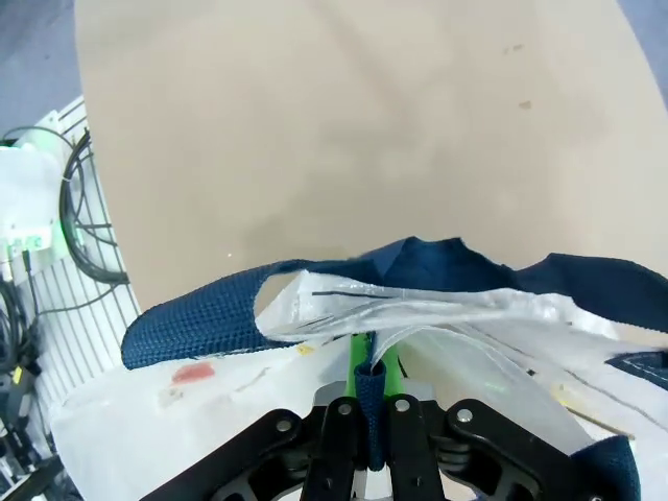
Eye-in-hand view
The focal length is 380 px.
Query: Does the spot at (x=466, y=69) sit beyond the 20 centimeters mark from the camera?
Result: yep
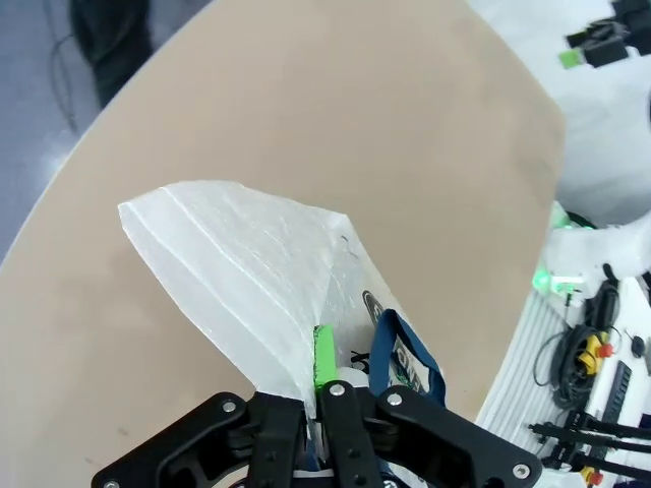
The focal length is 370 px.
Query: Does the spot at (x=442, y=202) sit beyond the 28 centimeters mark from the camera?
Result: yep
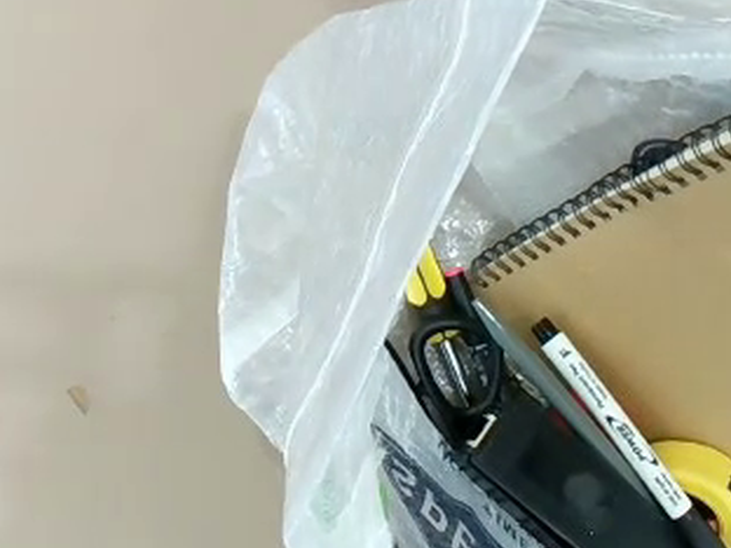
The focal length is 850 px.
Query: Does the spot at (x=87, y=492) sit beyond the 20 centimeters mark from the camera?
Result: yep
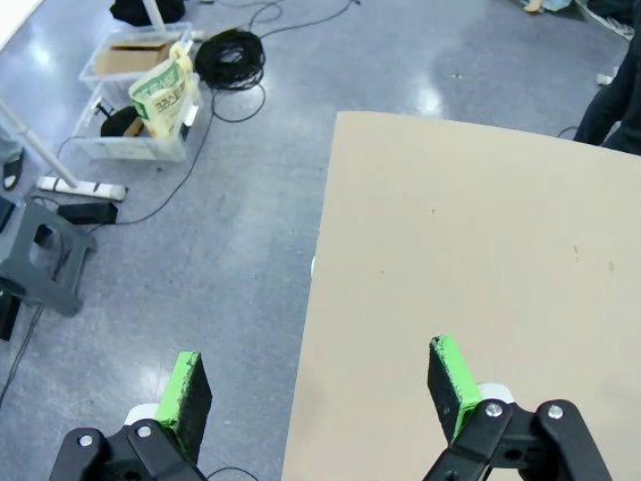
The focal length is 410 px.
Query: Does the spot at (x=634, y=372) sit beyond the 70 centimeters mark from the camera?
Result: nope
